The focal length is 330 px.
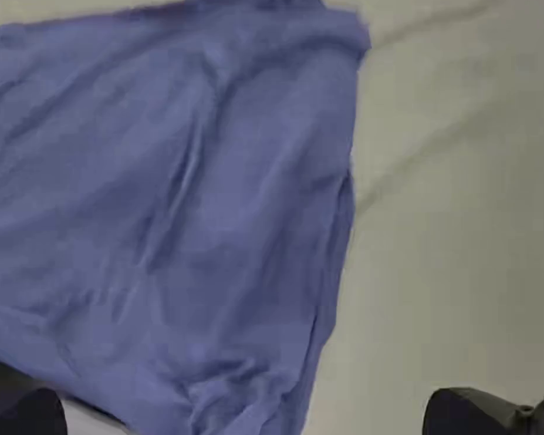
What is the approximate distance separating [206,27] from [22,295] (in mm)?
320

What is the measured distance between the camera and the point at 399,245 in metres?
0.241

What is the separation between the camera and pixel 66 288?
0.694 ft

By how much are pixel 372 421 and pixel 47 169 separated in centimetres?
32.5

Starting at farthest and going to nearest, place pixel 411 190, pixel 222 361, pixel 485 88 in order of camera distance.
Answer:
pixel 485 88, pixel 411 190, pixel 222 361

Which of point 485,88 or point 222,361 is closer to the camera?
point 222,361

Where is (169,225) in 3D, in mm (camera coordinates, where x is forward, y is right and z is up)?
(232, -73, -6)

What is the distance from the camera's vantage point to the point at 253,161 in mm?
255

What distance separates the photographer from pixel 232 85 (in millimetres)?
287

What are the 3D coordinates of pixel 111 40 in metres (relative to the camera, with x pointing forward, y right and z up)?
(0.315, -0.177, 0.203)

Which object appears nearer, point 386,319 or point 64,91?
point 386,319

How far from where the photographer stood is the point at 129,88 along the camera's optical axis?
0.280m

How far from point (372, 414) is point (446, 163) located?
0.219 metres

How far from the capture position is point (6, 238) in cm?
21.7

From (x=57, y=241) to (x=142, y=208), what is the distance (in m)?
0.075

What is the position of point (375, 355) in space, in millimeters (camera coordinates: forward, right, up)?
(213, 74, -94)

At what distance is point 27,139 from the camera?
9.93 inches

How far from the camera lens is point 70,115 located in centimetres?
26.6

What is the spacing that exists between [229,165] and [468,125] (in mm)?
250

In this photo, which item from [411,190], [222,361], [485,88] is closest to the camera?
[222,361]

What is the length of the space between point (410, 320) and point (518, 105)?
32.4 cm

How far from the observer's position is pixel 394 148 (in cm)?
27.9

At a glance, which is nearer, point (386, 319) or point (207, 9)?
point (386, 319)
